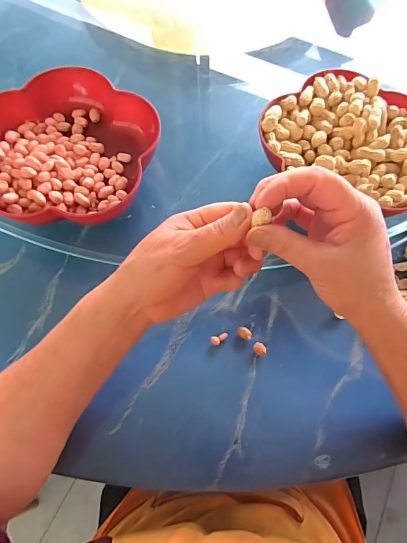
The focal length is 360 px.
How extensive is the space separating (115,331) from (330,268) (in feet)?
0.54

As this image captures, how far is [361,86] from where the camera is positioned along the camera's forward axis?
401mm

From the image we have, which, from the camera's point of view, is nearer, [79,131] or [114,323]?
[114,323]

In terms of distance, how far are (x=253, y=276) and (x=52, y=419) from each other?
0.758 feet

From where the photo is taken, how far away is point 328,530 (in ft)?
1.41

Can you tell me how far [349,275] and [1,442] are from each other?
27.2 cm

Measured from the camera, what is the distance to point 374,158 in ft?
1.21

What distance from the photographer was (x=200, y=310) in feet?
1.23

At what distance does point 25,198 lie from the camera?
0.37 meters

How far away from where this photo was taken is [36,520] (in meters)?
0.93

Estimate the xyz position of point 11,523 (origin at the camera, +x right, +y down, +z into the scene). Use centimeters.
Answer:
(-49.4, 66.1, 90.2)

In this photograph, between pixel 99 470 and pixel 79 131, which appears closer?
pixel 99 470

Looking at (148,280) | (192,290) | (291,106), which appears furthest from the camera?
(291,106)

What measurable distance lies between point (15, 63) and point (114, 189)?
0.26 metres

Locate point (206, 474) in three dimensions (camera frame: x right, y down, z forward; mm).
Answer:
(3, 184, 305)

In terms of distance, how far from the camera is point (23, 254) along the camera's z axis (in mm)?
409

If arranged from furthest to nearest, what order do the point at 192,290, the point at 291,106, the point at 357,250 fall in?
the point at 291,106 → the point at 192,290 → the point at 357,250

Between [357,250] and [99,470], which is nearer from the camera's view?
[357,250]

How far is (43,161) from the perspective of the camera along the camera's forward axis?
1.241 ft

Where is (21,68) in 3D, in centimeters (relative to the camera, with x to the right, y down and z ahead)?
(-22.5, -24.6, 51.1)

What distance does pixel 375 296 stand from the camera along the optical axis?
0.24 m

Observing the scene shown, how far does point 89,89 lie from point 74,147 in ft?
0.21

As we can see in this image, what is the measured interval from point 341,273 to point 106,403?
238 millimetres
